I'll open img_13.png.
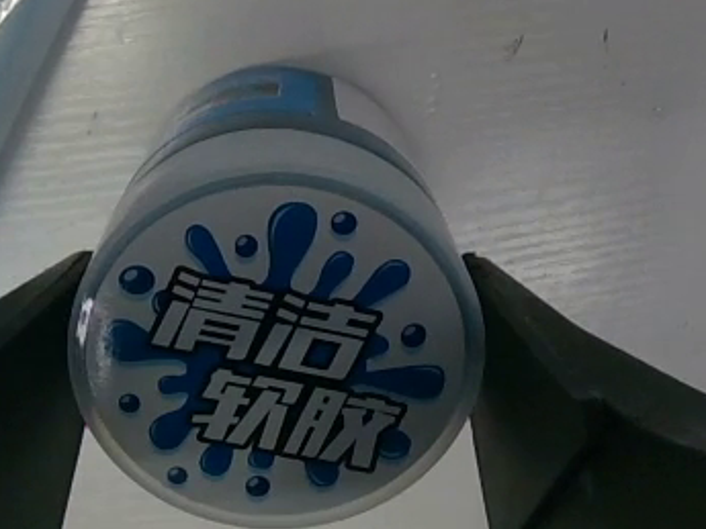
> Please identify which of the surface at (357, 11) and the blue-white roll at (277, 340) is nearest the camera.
Going with the blue-white roll at (277, 340).
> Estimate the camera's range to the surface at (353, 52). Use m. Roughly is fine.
Estimated at 0.17 metres.
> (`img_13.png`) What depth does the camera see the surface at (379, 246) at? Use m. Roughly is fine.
Maybe 0.11 metres.
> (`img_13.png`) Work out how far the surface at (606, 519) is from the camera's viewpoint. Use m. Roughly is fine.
Somewhere near 0.08 metres.
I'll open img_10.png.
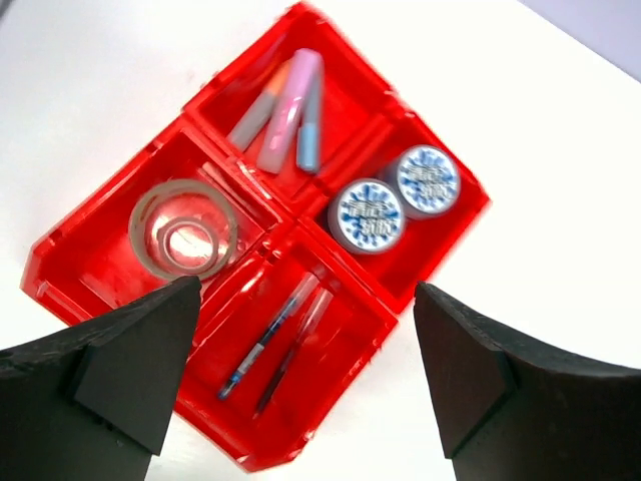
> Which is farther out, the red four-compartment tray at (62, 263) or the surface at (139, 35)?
My answer is the surface at (139, 35).
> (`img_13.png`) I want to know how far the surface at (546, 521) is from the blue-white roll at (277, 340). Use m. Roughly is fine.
About 0.05 metres, straight-line.
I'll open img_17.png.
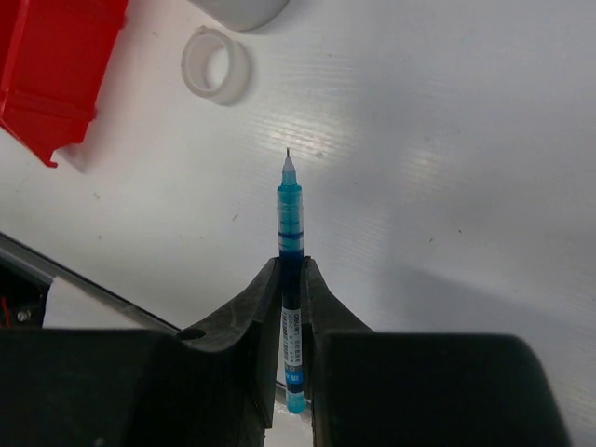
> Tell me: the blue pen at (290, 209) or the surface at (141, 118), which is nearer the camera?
Pretty sure it's the blue pen at (290, 209).
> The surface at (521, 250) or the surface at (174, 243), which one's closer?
The surface at (521, 250).
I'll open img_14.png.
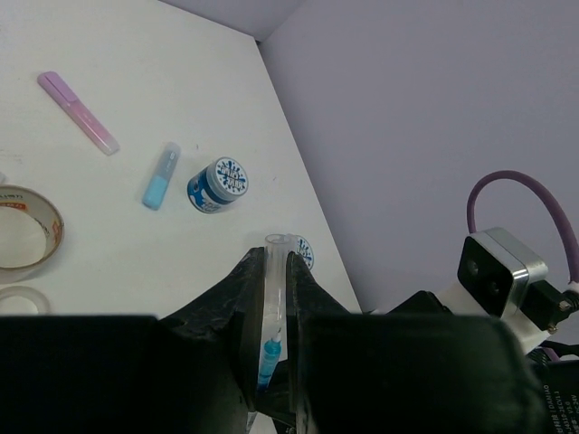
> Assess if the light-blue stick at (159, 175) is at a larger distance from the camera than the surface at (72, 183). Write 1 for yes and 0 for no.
1
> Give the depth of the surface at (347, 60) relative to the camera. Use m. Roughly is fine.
Estimated at 0.75 metres.
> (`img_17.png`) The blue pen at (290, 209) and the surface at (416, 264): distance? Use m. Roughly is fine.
approx 0.13 metres
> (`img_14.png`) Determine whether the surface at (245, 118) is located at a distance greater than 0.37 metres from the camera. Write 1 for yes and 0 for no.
1
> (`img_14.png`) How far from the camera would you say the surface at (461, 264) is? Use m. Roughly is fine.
Somewhere near 0.23 metres.
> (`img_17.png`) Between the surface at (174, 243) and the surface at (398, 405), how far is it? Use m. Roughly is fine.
Straight line: 0.31 metres.
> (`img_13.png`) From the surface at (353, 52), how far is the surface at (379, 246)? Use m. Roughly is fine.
Roughly 0.07 metres in a straight line.
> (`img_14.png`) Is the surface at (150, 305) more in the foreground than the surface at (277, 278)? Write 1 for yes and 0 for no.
0
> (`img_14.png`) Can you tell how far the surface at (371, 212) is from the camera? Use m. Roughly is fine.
The surface at (371, 212) sits about 0.77 metres away.
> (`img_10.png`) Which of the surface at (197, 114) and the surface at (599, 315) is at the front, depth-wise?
the surface at (197, 114)
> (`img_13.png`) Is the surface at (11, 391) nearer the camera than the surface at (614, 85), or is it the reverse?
Looks like the surface at (11, 391).
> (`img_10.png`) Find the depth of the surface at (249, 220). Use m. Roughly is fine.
Roughly 0.37 metres.
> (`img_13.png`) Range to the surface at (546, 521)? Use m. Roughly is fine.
I'd estimate 0.09 metres.
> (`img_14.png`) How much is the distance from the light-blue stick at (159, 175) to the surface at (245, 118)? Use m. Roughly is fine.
Estimated: 0.27 metres.
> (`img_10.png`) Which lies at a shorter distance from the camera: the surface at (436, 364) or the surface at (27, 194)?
The surface at (436, 364), it seems.
